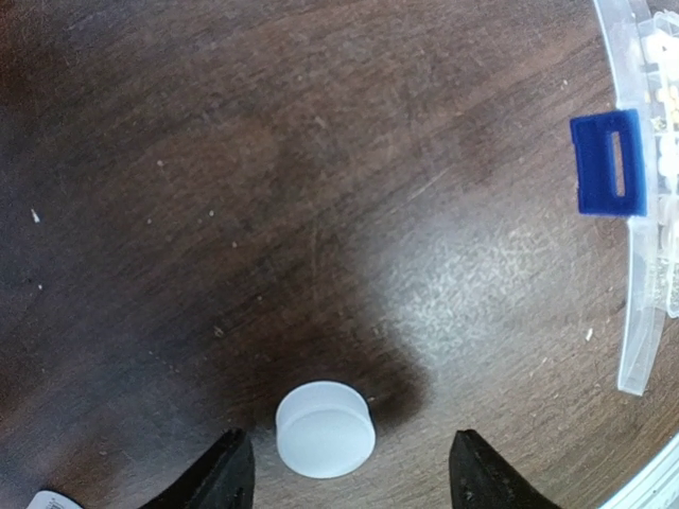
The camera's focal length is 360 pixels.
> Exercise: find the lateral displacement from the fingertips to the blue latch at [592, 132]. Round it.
5cm to the right, more or less.
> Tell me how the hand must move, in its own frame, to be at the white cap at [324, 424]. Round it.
1cm to the left, 1cm up and 0cm back.
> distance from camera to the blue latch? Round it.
The depth is 7cm.
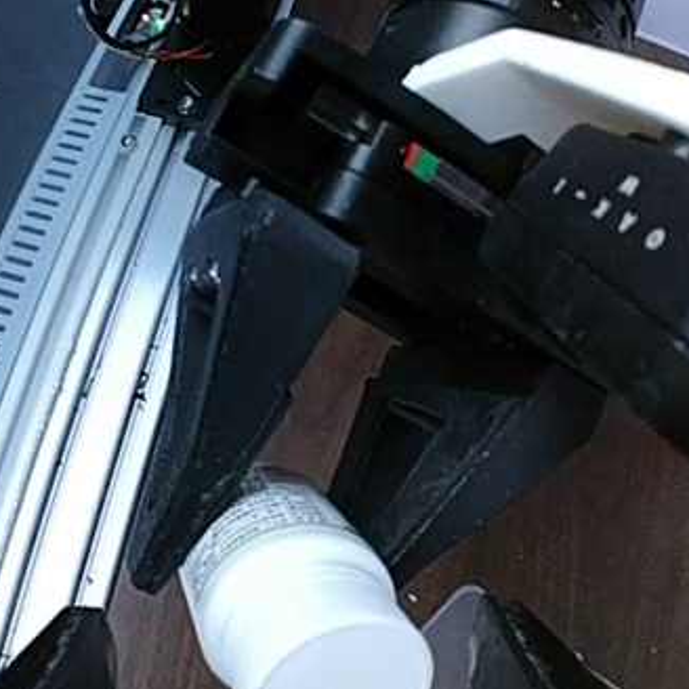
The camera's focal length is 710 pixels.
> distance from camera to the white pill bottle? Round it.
The depth is 9cm.
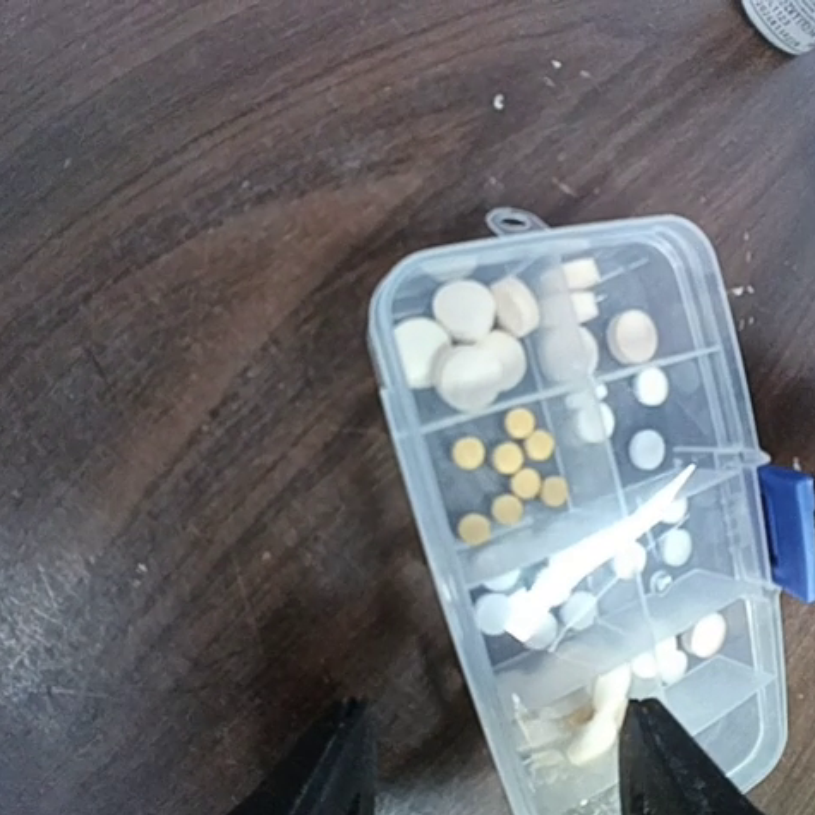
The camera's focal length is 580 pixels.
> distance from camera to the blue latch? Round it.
The depth is 10cm.
